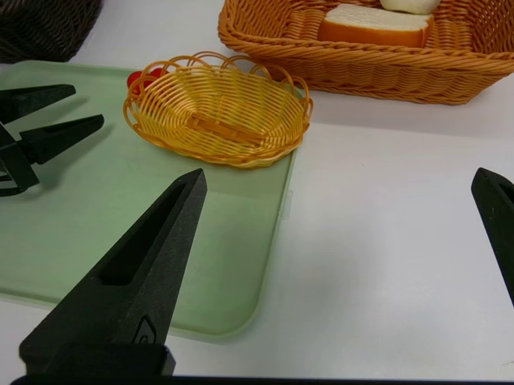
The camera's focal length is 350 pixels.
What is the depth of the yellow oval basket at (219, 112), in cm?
34.4
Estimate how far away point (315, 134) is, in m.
0.370
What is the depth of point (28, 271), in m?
0.315
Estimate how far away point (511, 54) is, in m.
0.286
